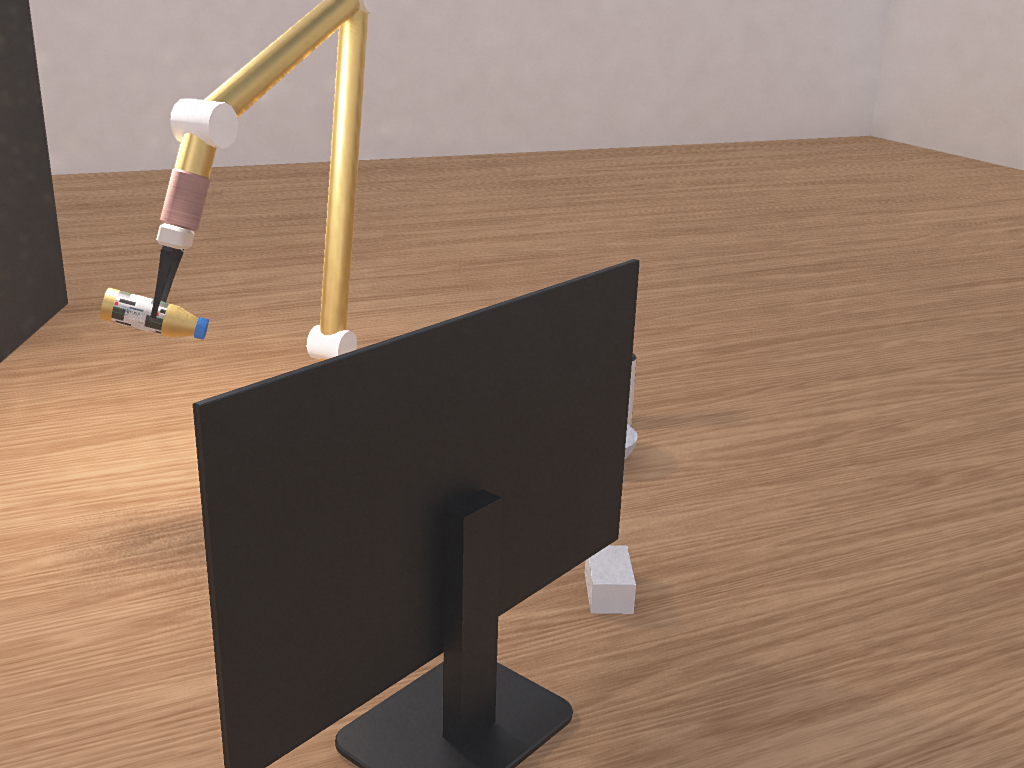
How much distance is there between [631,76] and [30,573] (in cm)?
370.3

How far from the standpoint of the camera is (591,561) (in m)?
1.39

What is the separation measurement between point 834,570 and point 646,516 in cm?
27.9

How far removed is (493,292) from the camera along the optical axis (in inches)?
103.34

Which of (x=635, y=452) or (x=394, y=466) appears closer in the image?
(x=394, y=466)

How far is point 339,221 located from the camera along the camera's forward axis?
184.0cm

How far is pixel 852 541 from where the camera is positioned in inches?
60.88

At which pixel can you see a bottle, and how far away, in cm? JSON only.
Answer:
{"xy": [141, 314], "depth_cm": 147.2}

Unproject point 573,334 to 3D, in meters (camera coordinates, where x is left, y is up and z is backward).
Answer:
(-0.064, 0.051, -1.114)

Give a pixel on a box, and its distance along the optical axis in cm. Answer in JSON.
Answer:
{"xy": [610, 581], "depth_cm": 134.7}

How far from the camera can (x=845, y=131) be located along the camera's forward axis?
5139 mm

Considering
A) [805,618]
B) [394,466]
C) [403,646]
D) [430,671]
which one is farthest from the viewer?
[805,618]

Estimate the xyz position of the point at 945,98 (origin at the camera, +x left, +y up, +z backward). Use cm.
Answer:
(-192.5, 126.8, -476.4)

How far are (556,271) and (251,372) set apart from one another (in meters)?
1.00

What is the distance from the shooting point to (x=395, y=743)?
1110 millimetres

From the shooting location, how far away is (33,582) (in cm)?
138.5

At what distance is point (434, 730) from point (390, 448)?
0.36 meters

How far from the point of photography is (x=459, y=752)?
1100 millimetres

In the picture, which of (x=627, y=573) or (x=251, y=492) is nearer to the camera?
(x=251, y=492)
